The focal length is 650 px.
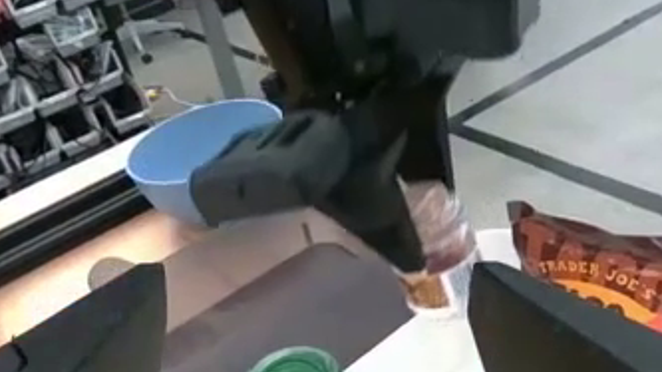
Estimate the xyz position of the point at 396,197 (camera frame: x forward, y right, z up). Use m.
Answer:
(0.264, 0.025, -0.005)

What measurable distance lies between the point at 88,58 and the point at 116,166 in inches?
61.51

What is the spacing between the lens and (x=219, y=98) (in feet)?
9.892

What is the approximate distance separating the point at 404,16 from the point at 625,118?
214.4 cm

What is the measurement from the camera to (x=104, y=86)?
7.024ft

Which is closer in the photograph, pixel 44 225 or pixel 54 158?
pixel 44 225

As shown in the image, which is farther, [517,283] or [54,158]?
[54,158]

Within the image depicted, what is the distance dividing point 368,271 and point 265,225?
0.089 m

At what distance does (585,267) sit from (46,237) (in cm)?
48.6

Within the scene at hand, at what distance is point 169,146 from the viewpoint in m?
0.612

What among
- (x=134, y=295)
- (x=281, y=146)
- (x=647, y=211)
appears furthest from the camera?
(x=647, y=211)

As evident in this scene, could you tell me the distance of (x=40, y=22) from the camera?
1.982 metres

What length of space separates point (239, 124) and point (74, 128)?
1.732 m

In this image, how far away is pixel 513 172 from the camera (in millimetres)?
2054

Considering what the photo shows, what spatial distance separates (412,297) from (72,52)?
2.031 meters

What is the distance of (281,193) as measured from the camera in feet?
0.668

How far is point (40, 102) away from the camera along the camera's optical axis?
6.614 ft

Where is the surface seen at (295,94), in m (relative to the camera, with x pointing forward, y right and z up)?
(0.258, -0.015, 0.037)

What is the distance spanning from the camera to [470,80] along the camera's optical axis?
104.61 inches

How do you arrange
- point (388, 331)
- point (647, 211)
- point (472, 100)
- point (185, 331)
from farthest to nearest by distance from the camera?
1. point (472, 100)
2. point (647, 211)
3. point (185, 331)
4. point (388, 331)

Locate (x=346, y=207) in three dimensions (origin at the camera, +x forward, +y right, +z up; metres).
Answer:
(0.251, 0.005, -0.008)

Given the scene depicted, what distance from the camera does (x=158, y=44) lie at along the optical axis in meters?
3.933

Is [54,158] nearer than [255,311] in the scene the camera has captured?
No
